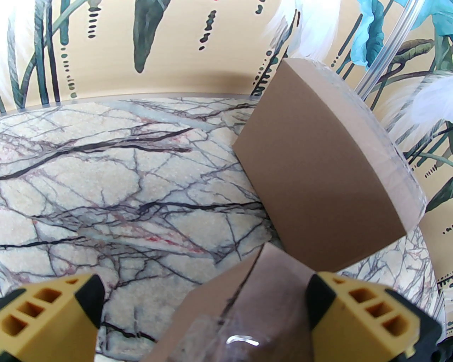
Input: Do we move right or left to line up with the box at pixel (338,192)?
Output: right
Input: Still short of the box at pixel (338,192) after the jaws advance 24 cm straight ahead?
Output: no
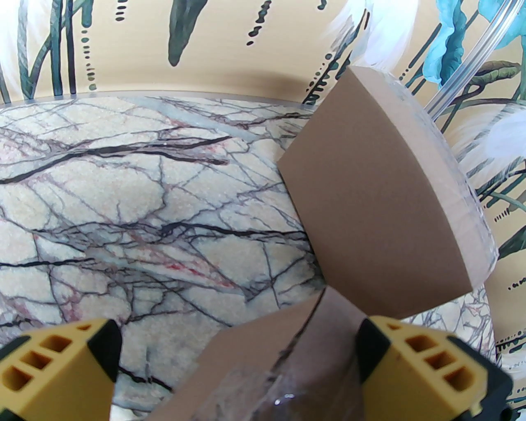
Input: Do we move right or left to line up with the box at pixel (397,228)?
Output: right
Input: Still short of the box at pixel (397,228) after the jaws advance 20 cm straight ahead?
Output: no
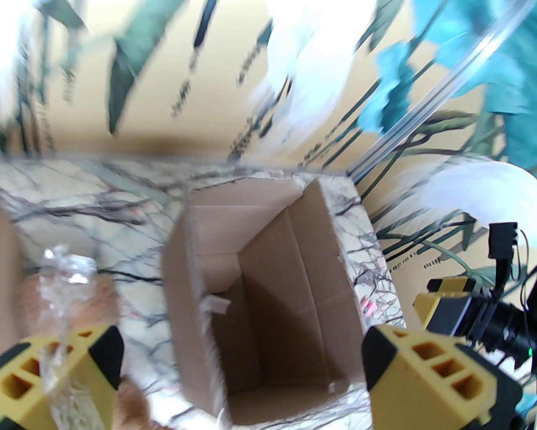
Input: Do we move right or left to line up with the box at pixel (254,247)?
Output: right
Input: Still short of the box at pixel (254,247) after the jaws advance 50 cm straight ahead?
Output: no
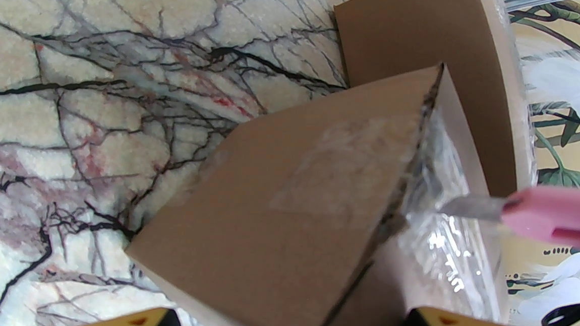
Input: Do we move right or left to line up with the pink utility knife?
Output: right
